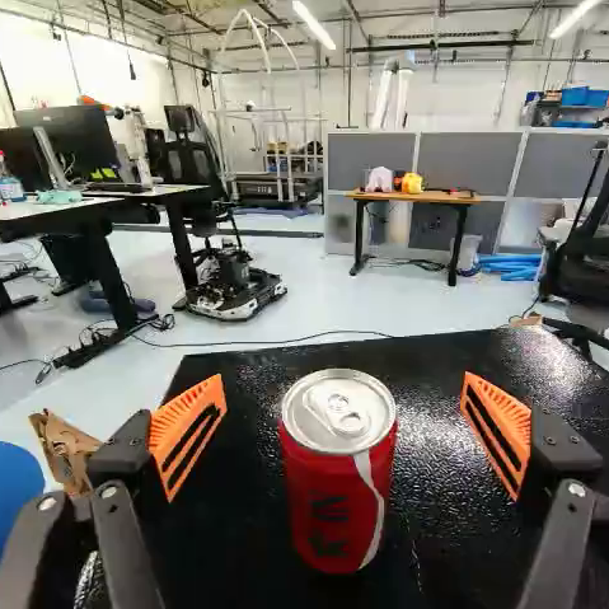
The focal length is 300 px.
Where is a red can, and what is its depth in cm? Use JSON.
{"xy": [338, 490], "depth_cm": 13.8}
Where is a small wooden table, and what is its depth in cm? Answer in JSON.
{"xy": [410, 197], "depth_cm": 229.7}
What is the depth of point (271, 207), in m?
5.282
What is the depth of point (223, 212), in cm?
267.3
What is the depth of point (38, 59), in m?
4.822
